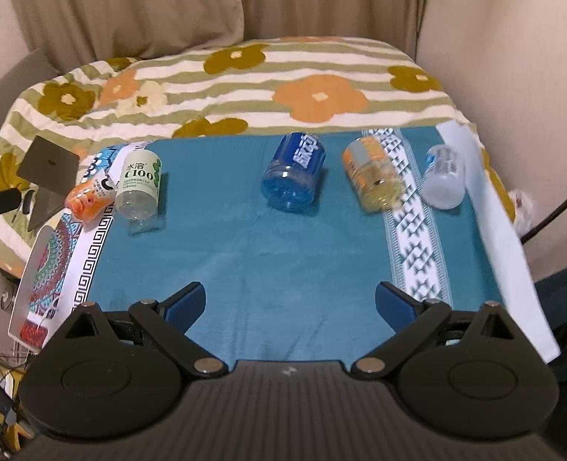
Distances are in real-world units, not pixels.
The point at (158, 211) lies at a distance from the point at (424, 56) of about 139.6 cm.
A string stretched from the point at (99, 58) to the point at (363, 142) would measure 166.6 cm.
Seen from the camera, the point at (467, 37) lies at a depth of 68.2 cm.
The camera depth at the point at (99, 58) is 110.3 cm.
